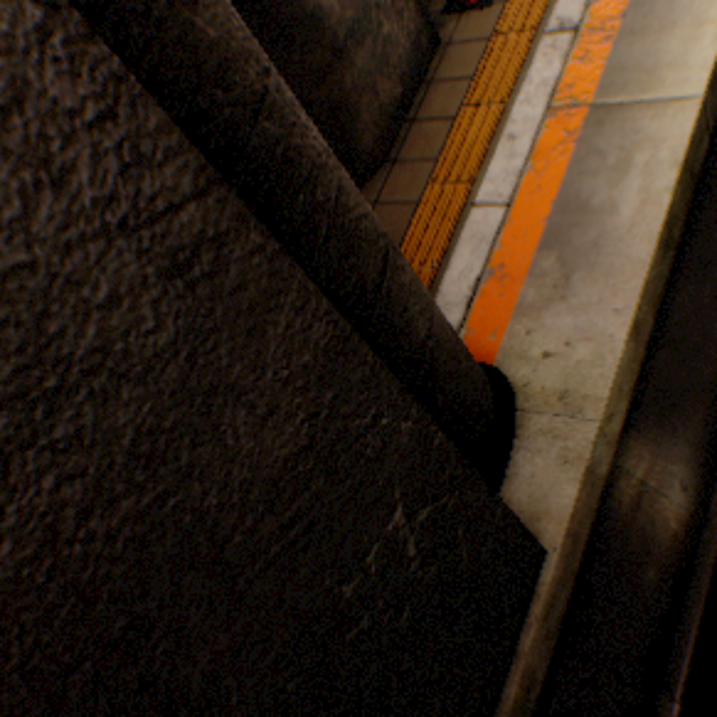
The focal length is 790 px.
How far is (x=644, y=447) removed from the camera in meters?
4.11

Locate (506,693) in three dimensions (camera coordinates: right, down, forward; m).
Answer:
(0.62, 1.41, 3.17)

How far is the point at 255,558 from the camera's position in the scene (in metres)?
1.87

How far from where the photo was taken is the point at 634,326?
153 inches

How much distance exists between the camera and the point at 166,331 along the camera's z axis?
160 centimetres

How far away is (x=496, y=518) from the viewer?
2.95 metres

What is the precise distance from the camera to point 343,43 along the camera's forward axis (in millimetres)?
4871

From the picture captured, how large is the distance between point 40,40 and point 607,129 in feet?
12.6

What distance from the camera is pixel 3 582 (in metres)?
1.36

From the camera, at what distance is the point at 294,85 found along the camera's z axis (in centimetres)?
471

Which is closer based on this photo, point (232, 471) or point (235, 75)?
point (232, 471)

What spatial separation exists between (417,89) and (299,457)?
164 inches

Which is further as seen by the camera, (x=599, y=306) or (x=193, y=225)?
(x=599, y=306)

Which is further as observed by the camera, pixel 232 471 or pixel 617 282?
pixel 617 282

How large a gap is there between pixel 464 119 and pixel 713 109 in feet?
4.85

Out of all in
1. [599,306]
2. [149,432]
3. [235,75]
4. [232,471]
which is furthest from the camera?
[599,306]

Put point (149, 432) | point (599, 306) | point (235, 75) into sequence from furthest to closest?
point (599, 306) → point (235, 75) → point (149, 432)

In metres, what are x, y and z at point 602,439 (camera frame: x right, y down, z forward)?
(1.17, 0.40, 3.70)

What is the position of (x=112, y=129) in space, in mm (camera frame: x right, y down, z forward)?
(-435, -401, 1470)

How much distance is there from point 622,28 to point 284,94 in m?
3.30

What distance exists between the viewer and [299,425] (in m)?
1.96

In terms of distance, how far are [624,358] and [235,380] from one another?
2.59 meters

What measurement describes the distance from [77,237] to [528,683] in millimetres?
2759
